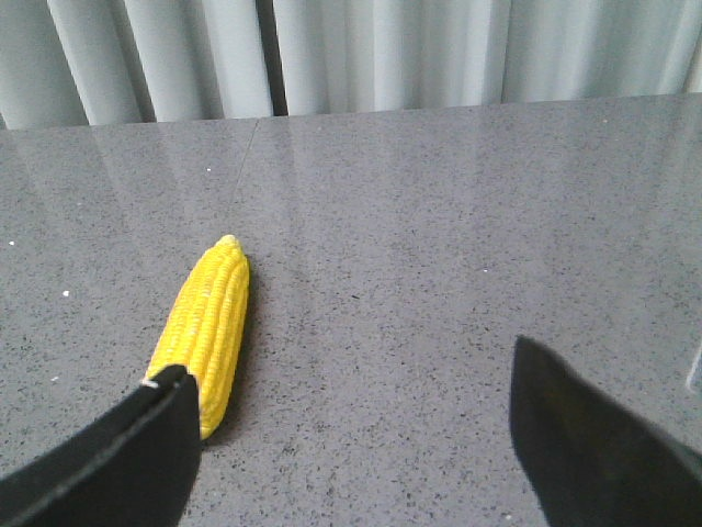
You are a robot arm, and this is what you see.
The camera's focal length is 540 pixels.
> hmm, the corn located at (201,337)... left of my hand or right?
left
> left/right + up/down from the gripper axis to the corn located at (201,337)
left: 91mm, then down: 89mm
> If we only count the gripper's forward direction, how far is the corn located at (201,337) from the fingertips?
183mm
